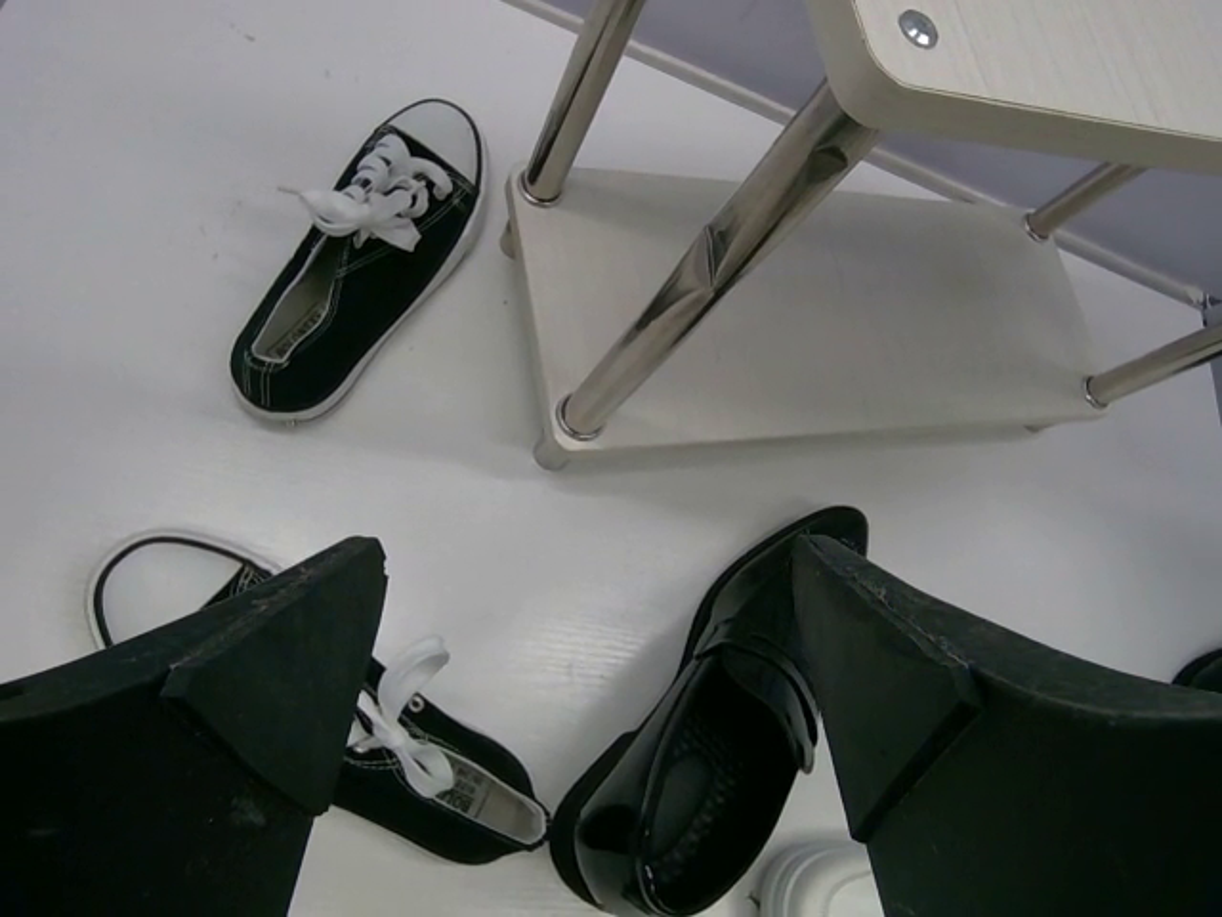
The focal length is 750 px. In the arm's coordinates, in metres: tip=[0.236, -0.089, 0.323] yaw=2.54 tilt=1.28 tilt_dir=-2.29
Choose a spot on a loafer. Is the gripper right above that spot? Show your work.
Loafer: pixel (673, 812)
Spot straight below the gripper: (433, 667)
Offset right in the picture ≈ 0.128 m
Offset up in the picture ≈ -0.065 m
Picture right, in the arm's axes = (cos(yaw), sin(yaw)) = (cos(2.54), sin(2.54)) = (-0.824, 0.566)
Picture up, in the arm's axes = (-sin(yaw), cos(yaw)) = (-0.566, -0.824)
Move = offset right × picture right + offset up × picture up = 0.128 × (-0.824, 0.566) + (-0.065) × (-0.566, -0.824) = (-0.069, 0.126) m
Target = tip + move = (0.236, -0.089) + (-0.069, 0.126) = (0.167, 0.037) m
Distance to move = √((-0.069)² + 0.126²) = 0.144 m
Lined up (within 0.02 m)? 0.144 ≥ 0.02, so no
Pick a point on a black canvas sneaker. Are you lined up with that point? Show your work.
Black canvas sneaker: pixel (396, 224)
Spot straight below the gripper: (433, 667)
Offset right in the picture ≈ -0.037 m
Offset up in the picture ≈ 0.254 m
Picture right, in the arm's axes = (cos(yaw), sin(yaw)) = (cos(2.54), sin(2.54)) = (-0.824, 0.566)
Picture up, in the arm's axes = (-sin(yaw), cos(yaw)) = (-0.566, -0.824)
Move = offset right × picture right + offset up × picture up = -0.037 × (-0.824, 0.566) + 0.254 × (-0.566, -0.824) = (-0.113, -0.230) m
Target = tip + move = (0.236, -0.089) + (-0.113, -0.230) = (0.123, -0.319) m
Distance to move = √((-0.113)² + (-0.230)²) = 0.256 m
Lined up (within 0.02 m)? 0.256 ≥ 0.02, so no
